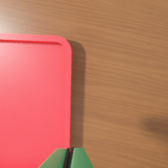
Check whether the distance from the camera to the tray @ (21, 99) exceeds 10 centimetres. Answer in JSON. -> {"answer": true}
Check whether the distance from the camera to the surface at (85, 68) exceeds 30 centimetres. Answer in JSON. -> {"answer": false}
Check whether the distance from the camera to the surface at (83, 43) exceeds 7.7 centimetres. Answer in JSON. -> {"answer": true}
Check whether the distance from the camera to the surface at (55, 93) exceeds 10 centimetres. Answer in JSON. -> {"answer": true}
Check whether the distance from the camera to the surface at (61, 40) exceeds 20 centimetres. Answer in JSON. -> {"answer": false}
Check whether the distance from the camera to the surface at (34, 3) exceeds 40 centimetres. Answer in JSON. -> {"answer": false}
